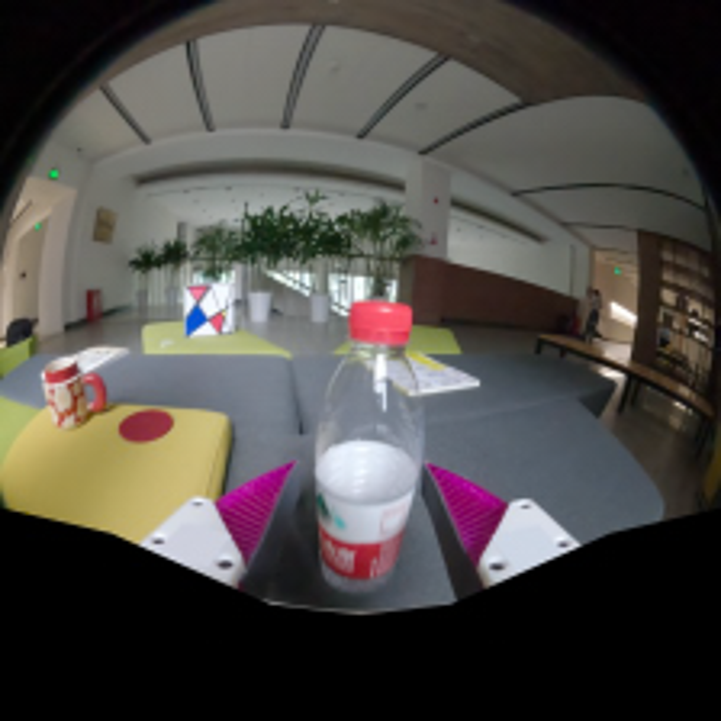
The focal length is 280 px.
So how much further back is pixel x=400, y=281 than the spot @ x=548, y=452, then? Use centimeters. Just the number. 443
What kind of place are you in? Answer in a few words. An indoor lobby or lounge area
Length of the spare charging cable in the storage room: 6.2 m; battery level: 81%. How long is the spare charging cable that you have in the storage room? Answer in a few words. 6.2 m long
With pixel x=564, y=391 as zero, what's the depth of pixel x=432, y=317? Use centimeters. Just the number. 405
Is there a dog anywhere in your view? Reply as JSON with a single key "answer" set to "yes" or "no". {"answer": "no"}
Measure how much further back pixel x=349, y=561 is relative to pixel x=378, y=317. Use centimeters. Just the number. 3
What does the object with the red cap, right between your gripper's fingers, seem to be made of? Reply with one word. Plastic
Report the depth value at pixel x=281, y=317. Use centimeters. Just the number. 438
